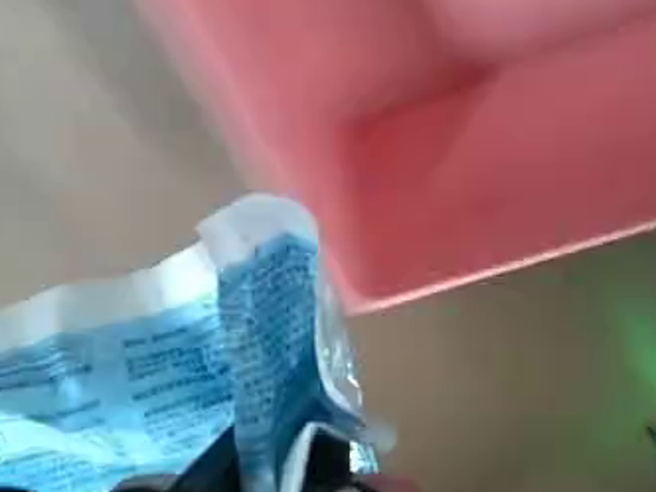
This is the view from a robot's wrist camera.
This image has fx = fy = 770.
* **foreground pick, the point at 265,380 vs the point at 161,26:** point at 265,380
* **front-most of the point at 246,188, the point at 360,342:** point at 246,188
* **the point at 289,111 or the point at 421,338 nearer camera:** point at 289,111
